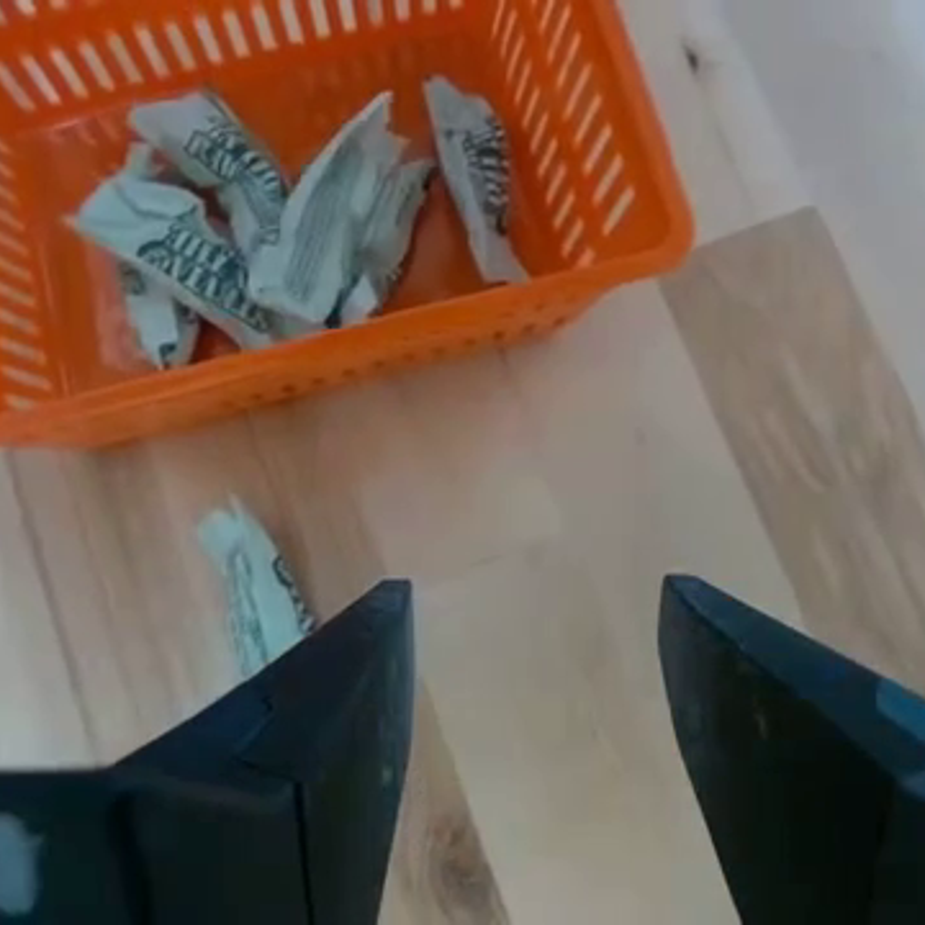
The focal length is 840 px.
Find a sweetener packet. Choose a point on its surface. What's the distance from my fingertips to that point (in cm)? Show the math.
Where the fingertips would meet: at (548, 616), depth ≈ 11.0 cm
Sweetener packet: at (474, 150), depth ≈ 19.6 cm
Forward = object depth − fingertip depth = 19.6 − 11.0 = 8.6 cm
Right of the fingertips ≈ -0.9 cm
Down from the fingertips ≈ -9.5 cm
Total distance = √(forward² + right² + down²) = √(8.6² + (-0.9)² + (-9.5)²) = 12.8 cm
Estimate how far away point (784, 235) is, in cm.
21.1
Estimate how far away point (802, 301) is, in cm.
20.8
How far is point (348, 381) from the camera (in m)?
0.200
